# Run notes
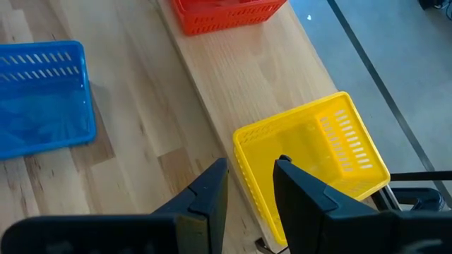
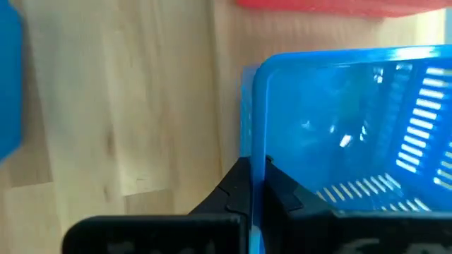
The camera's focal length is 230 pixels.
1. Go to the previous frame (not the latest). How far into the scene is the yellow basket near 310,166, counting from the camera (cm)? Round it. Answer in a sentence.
The yellow basket near 310,166 has a depth from the camera of 30 centimeters.
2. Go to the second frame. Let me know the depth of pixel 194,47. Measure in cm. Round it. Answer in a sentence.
The estimated depth of pixel 194,47 from the camera is 18 centimeters.
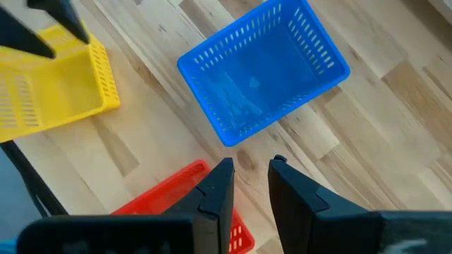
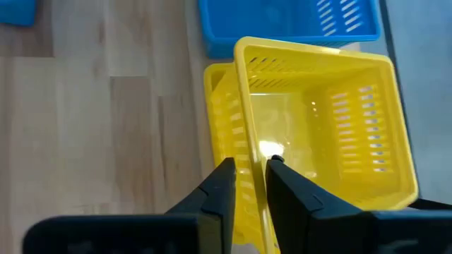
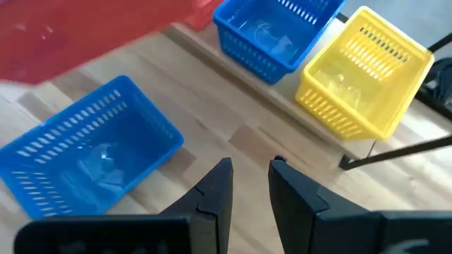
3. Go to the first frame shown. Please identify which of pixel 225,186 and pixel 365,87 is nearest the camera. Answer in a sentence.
When pixel 225,186 and pixel 365,87 are compared by distance to the camera, the closer is pixel 225,186.
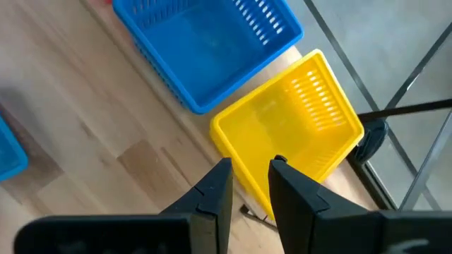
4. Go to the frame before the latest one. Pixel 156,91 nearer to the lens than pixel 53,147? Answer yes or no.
no
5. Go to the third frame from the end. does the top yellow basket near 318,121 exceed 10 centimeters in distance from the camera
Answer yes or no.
yes
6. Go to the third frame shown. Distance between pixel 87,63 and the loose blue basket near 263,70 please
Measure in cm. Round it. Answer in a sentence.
The 3D distance between pixel 87,63 and the loose blue basket near 263,70 comes to 24 centimeters.
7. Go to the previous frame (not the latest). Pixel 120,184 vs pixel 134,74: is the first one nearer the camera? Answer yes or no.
yes
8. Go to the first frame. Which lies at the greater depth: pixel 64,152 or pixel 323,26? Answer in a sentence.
Of pixel 64,152 and pixel 323,26, the more remote from the camera is pixel 323,26.
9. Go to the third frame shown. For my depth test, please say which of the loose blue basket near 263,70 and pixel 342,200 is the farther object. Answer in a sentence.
In terms of distance to the camera, between the loose blue basket near 263,70 and pixel 342,200 the larger belongs to the loose blue basket near 263,70.
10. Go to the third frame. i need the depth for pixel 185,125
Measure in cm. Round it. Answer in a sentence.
Pixel 185,125 appears at a camera distance of 31 centimeters.
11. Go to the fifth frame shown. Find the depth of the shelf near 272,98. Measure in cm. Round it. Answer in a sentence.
The distance from the camera to the shelf near 272,98 is 31 centimeters.
